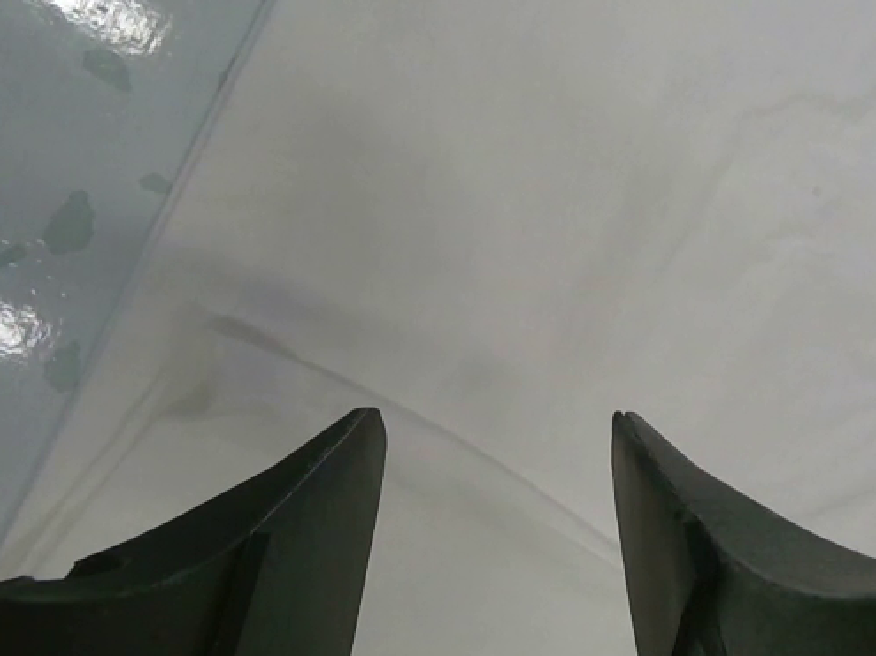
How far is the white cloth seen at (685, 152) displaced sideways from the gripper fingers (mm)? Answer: right by 65 millimetres
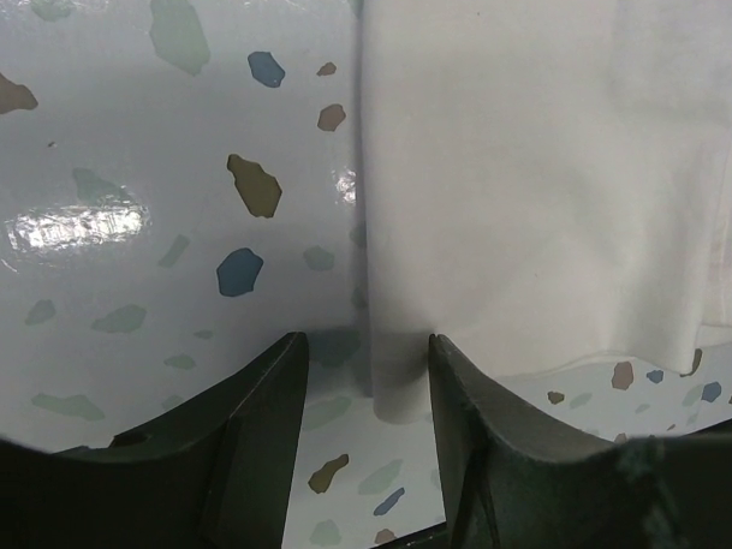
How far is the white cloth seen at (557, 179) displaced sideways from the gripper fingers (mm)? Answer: right by 64 millimetres
